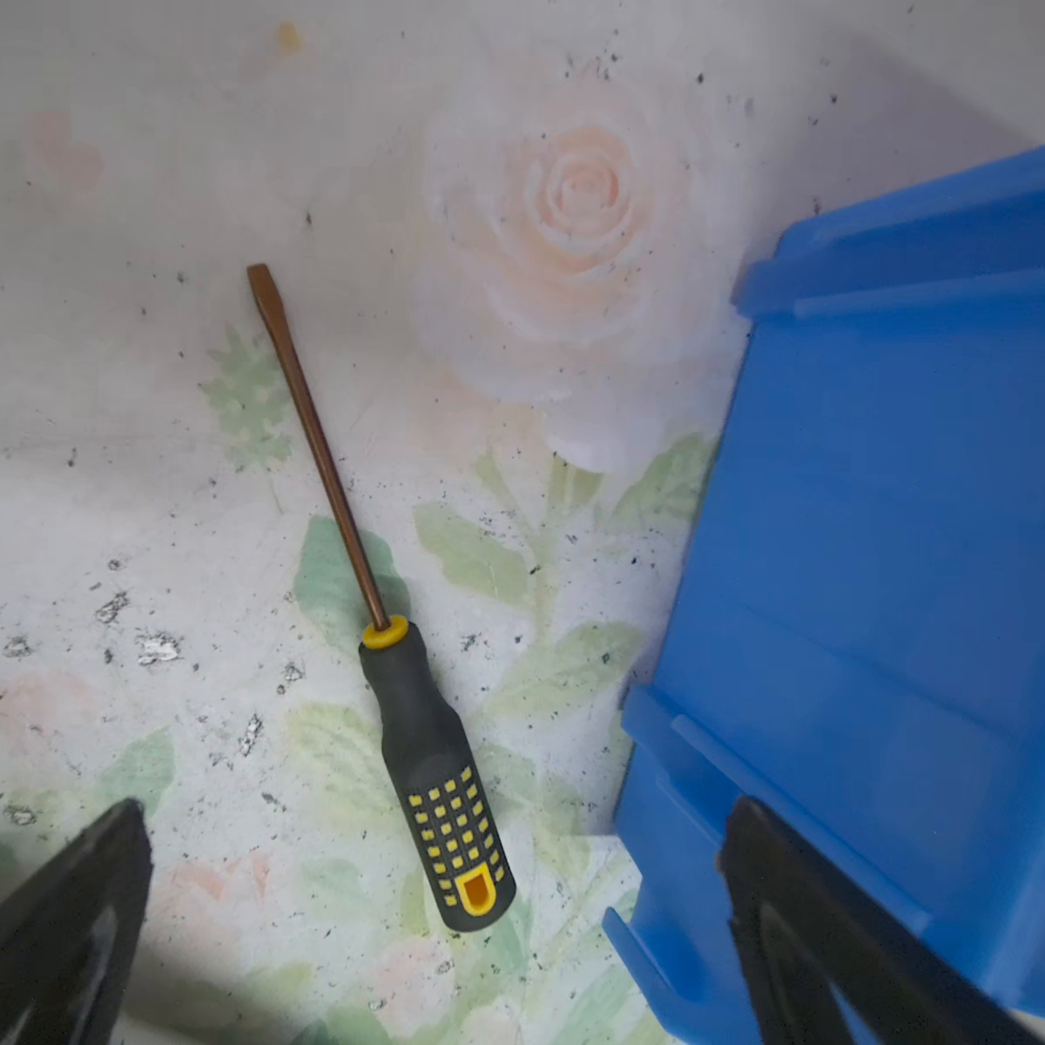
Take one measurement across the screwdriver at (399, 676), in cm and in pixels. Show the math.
Real size: about 18.7 cm
Edges: (255, 264), (487, 926)
Apparent size = sqrt((487 - 255)^2 + (926 - 264)^2) = 701 px
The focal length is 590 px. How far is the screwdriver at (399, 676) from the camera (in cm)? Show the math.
Distance from the camera = focal length * real size / apparent size = 590 * 18.7 / 701 = 15.7 cm
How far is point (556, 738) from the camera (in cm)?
20.4
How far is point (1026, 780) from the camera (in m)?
0.110
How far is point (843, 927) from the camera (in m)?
0.069
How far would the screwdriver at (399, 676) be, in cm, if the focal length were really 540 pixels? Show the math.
Distance from the camera = focal length * real size / apparent size = 540 * 18.7 / 701 = 14.4 cm
